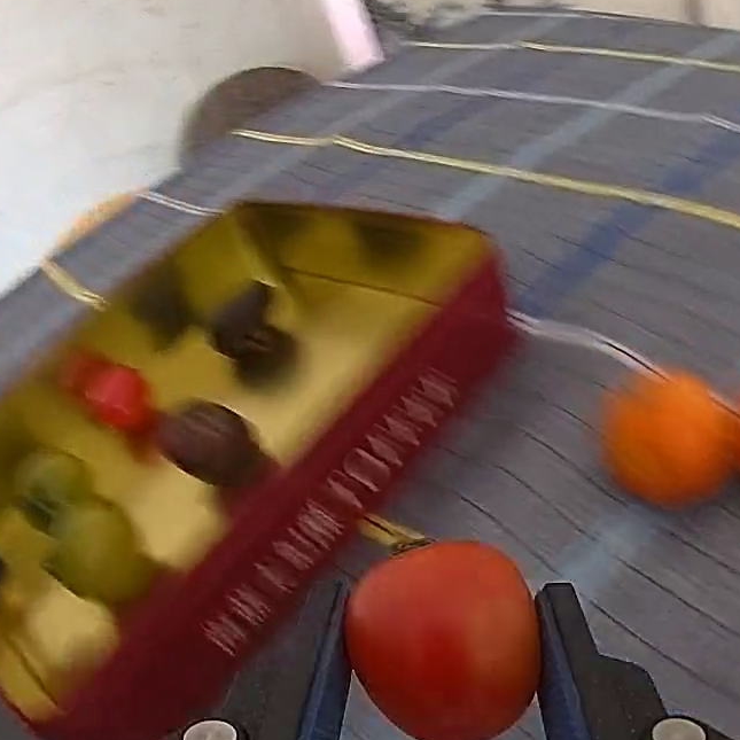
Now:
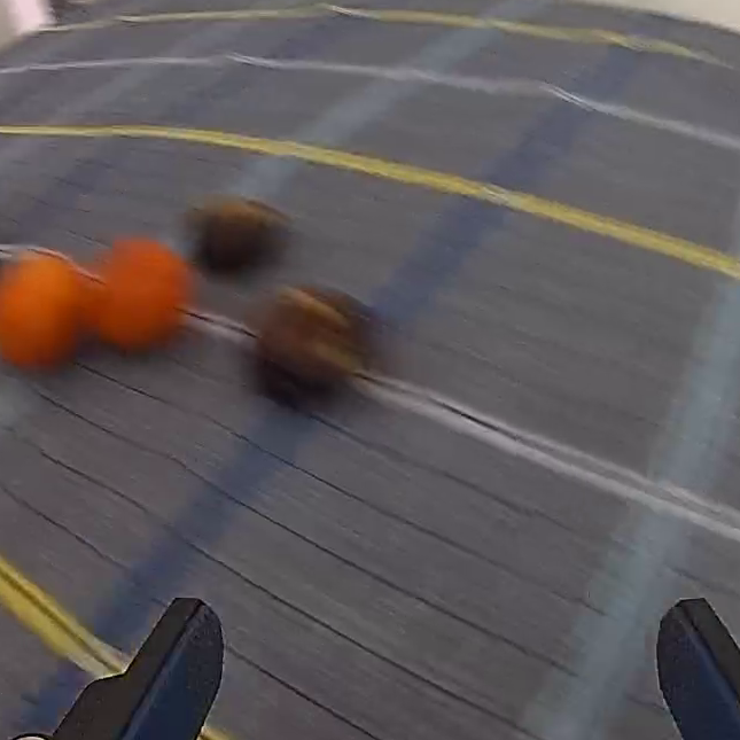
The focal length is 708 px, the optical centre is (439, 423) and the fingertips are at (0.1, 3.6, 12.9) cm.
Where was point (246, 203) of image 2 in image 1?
out of view
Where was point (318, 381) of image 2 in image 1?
out of view
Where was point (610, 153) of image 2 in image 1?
out of view
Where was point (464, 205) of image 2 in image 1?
out of view
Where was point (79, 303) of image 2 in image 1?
[722, 434]
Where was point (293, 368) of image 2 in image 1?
out of view
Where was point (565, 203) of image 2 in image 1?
out of view
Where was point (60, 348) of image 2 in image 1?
[707, 485]
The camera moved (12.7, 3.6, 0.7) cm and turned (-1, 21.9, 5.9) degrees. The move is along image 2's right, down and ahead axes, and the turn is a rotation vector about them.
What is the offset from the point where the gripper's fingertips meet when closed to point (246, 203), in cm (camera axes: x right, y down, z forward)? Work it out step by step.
In image 1: out of view, so can't triangulate
Depth ≈ 24.7 cm
Right of the camera ≈ -7.2 cm
Down from the camera ≈ -8.1 cm
Offset = (right, down, depth) - fingertips = (-7.2, -8.1, 24.7) - (0.1, 3.6, 12.9) = (-7.3, -11.7, 11.8) cm
Is that point where the fingertips would close? no
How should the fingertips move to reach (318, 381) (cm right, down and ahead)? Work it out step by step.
In image 1: out of view, so can't triangulate
Depth ≈ 19.6 cm
Right of the camera = (x - centre x) · depth / focal length = (318 - 439) · 19.6 / 708 = -3.3 cm
Down from the camera = (y - centre y) · depth / focal length = (381 - 423) · 19.6 / 708 = -1.2 cm
Offset = (right, down, depth) - fingertips = (-3.3, -1.2, 19.6) - (0.1, 3.6, 12.9) = (-3.4, -4.8, 6.7) cm
Is that point where the fingertips would close? no
